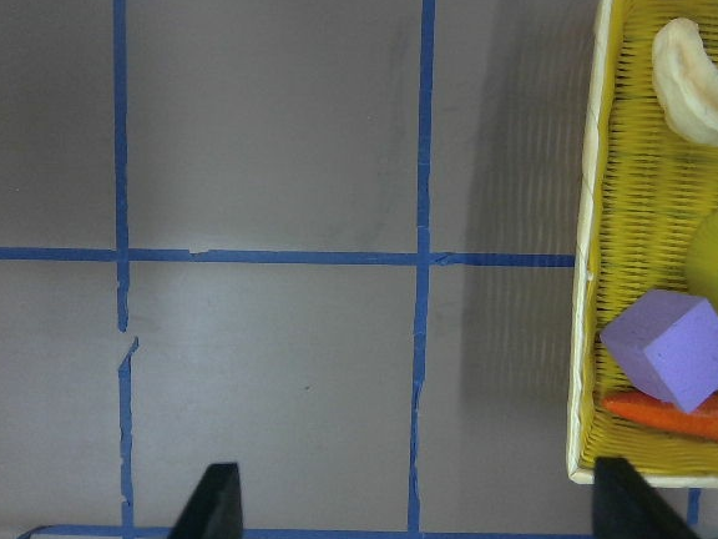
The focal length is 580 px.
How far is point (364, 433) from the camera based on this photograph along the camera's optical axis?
0.485 meters

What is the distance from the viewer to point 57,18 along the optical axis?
0.458 metres

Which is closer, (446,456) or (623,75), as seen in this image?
(623,75)

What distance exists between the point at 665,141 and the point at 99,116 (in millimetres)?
449

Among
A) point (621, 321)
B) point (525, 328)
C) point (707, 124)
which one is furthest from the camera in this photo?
point (525, 328)

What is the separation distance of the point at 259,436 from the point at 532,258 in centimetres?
26.9

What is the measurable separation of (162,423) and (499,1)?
17.19 inches

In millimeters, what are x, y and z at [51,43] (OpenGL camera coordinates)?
(-243, 179, -460)

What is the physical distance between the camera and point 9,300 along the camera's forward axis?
0.481 meters

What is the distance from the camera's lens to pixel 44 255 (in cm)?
47.7

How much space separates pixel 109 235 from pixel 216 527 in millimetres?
398

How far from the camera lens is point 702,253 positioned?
0.443m

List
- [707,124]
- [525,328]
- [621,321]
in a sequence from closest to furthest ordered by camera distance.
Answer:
1. [707,124]
2. [621,321]
3. [525,328]

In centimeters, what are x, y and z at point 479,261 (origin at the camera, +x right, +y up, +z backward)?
(9.8, 0.7, -46.9)

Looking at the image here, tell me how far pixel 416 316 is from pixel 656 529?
14.26 inches

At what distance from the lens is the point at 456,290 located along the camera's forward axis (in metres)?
0.471

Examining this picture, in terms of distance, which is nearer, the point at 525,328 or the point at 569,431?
the point at 569,431

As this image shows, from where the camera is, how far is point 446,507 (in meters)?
0.490

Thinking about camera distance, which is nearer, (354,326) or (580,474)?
(580,474)

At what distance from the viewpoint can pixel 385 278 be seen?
1.548 ft

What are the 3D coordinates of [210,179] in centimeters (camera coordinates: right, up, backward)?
(-12.0, 7.3, -46.7)

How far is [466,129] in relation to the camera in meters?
0.458

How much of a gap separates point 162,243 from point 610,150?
1.198 ft
